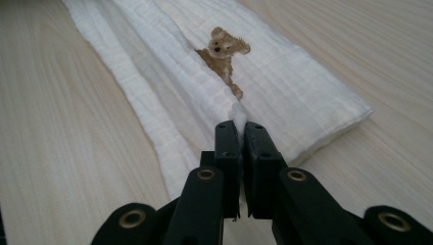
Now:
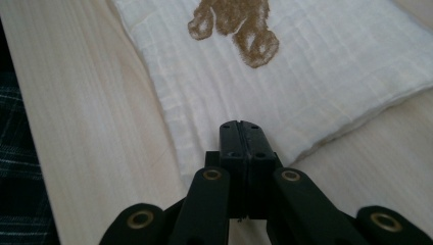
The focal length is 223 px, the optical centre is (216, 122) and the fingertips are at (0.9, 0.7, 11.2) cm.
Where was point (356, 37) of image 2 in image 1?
[302, 85]
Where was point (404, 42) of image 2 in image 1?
[336, 89]
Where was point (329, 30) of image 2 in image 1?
[281, 81]
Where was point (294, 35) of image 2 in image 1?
[254, 86]
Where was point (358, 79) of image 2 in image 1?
[308, 115]
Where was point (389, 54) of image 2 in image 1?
[327, 97]
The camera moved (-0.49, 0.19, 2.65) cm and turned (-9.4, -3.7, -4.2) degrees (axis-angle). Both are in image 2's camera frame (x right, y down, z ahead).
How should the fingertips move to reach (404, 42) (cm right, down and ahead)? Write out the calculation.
In image 1: (336, 89)
Lens distortion: small
Corrected for the turn = (336, 89) rotated by (9.4, 3.7, 4.2) degrees = (364, 59)
Parallax in x = 364 - 404 = -40 px
Pixels from centre = 364 - 216 = 148 px
Depth = (focal length × move right - pixels from centre × move ahead) / parallax = (223 × (-0.49) - 148 × 2.65) / (-40) = (-109.27 - 392.2) / (-40) = -501.47 / (-40) = 12.5 cm
Right of the camera ≈ 10.7 cm
Down from the camera ≈ -4.5 cm
Offset = (right, down, depth) - fingertips = (10.7, -4.5, 12.5) - (0.9, 0.7, 11.2) = (9.8, -5.2, 1.3) cm
Would closing now pinch that exact spot? no
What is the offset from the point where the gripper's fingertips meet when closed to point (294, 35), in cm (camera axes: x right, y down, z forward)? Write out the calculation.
In image 1: (254, 86)
Lens distortion: small
Corrected for the turn = (254, 86) rotated by (9.4, 3.7, 4.2) degrees = (275, 50)
Parallax in x = 275 - 294 = -19 px
Pixels from centre = 275 - 216 = 59 px
Depth = (focal length × move right - pixels from centre × move ahead) / parallax = (223 × (-0.49) - 59 × 2.65) / (-19) = (-109.27 - 156.35) / (-19) = -265.62 / (-19) = 14.0 cm
Right of the camera = (x - centre x) × depth / focal length = (294 - 216) × 14.0 / 223 = 4.9 cm
Down from the camera = (y - centre y) × depth / focal length = (35 - 122) × 14.0 / 223 = -5.5 cm
Offset = (right, down, depth) - fingertips = (4.9, -5.5, 14.0) - (0.9, 0.7, 11.2) = (4.0, -6.2, 2.8) cm
Would closing now pinch that exact spot? no
